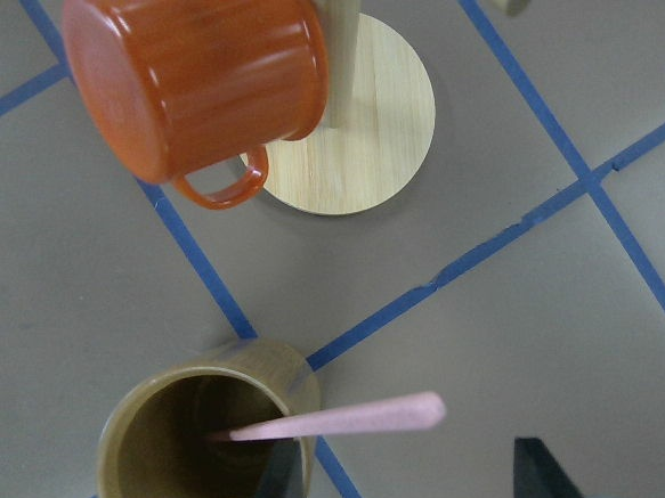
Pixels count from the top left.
Looking through the wrist camera, the vertical separation between the gripper's forward line and the cup at <188, 84> is 11.6 centimeters up.
The left/right gap between the gripper fingers and the cup at <188, 84> measures 6.9 centimeters left.
The remaining forward travel before the fingers are even with the cup at <188, 84> is 2.2 centimeters.
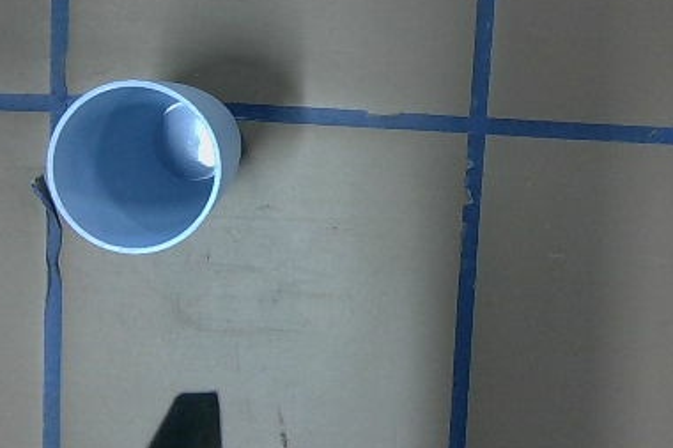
The left/right gap between the gripper fingers and the cup at <142, 154> measures 16.1 centimeters left.
The remaining forward travel before the fingers are even with the cup at <142, 154> is 30.4 centimeters.
